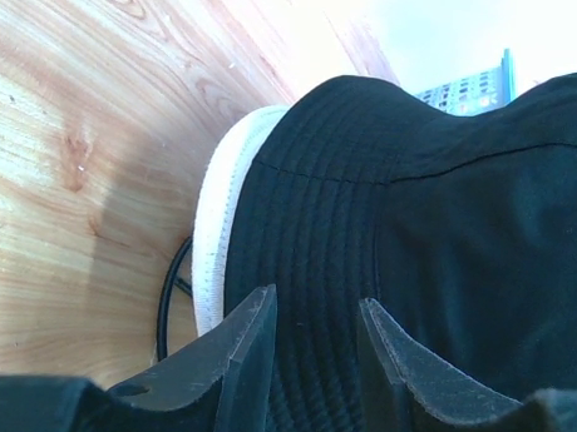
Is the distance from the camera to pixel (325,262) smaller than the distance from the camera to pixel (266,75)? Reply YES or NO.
YES.
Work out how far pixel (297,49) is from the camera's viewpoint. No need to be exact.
46 cm.
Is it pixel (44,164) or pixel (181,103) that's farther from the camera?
Pixel (181,103).
